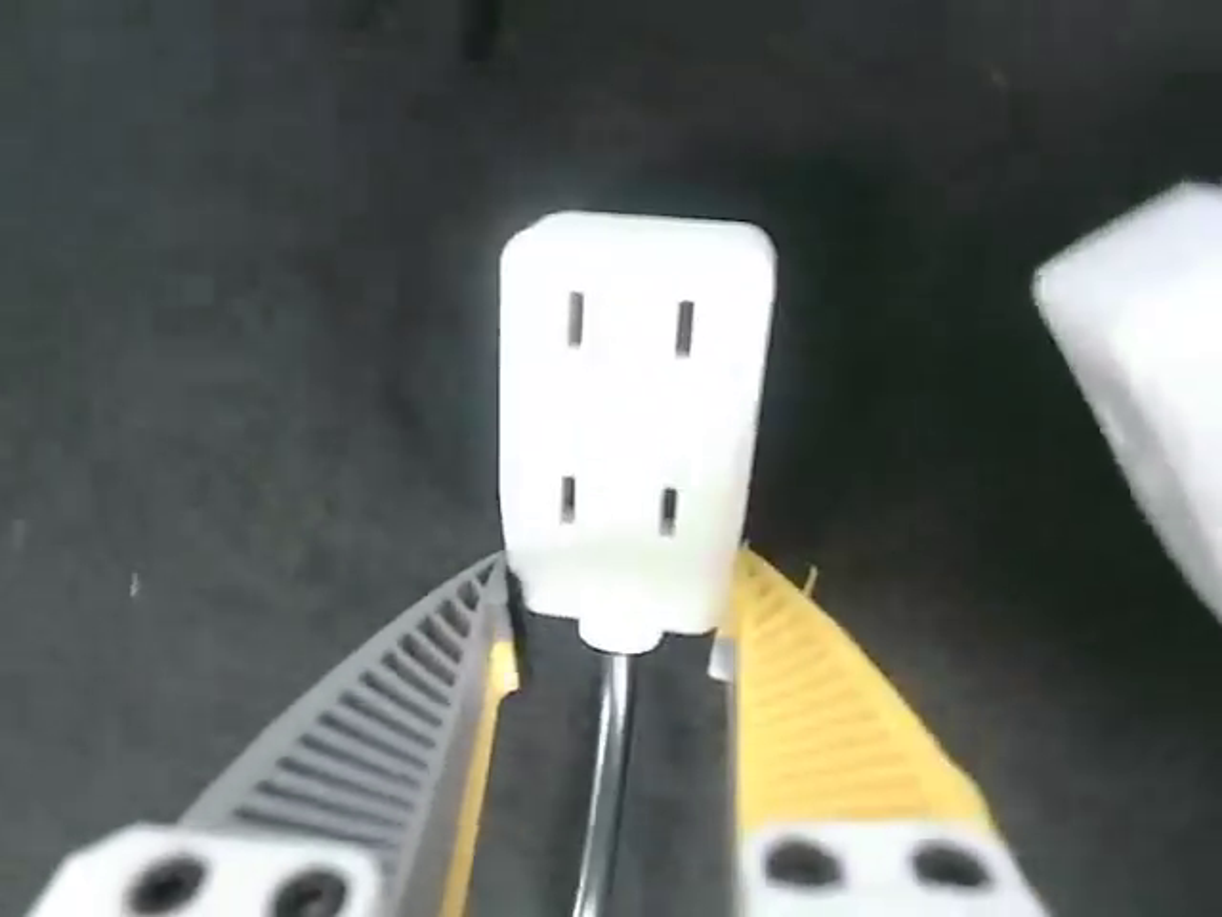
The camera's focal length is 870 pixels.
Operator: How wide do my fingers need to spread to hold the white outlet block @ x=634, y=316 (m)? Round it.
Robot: 0.03 m
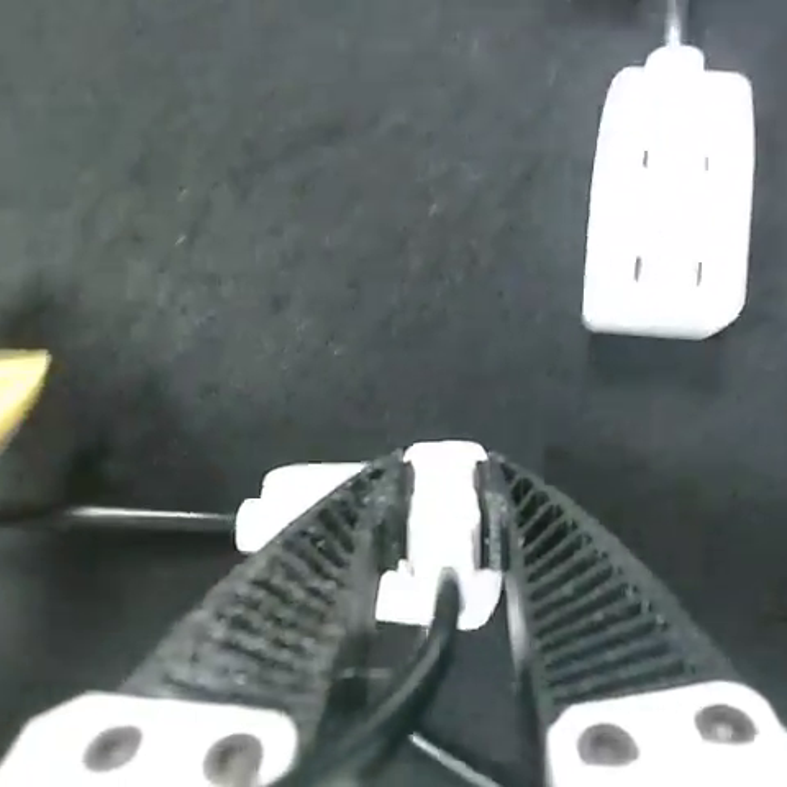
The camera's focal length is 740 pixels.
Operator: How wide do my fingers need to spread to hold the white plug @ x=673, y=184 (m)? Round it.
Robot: 0.03 m
